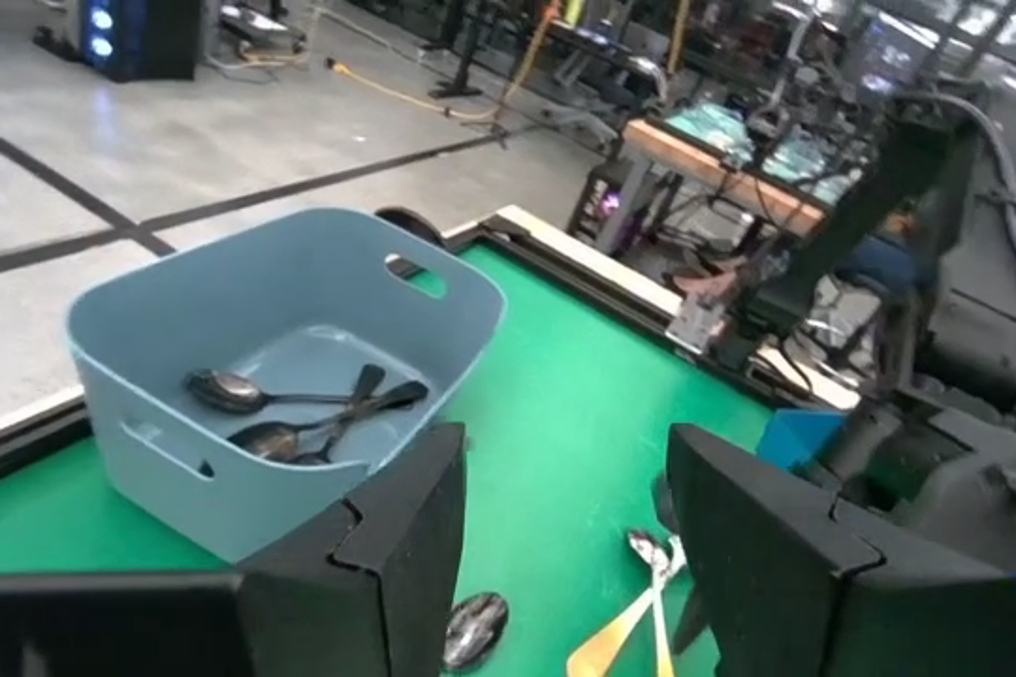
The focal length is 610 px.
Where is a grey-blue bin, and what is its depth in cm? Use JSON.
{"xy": [277, 303], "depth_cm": 49.9}
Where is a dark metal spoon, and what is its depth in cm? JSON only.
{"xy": [224, 392], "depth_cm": 43.4}
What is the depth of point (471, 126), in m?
4.033
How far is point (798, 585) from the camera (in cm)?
6.7
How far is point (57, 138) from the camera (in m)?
2.196
